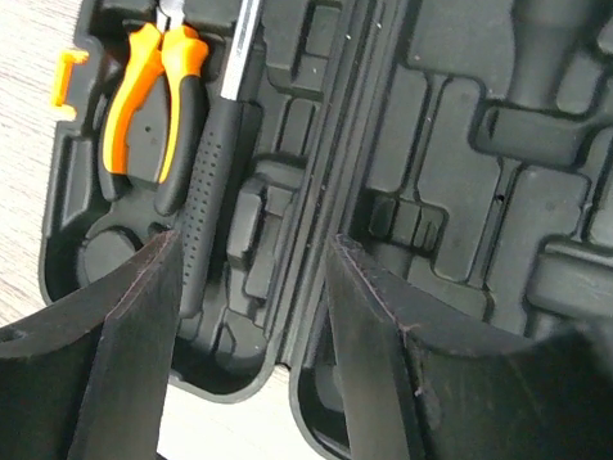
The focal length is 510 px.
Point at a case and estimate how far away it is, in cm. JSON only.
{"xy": [463, 81], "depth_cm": 19.8}
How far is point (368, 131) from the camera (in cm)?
20.8
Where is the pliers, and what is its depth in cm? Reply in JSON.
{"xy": [168, 49], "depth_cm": 24.5}
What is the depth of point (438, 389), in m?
0.056
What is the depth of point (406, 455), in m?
0.070
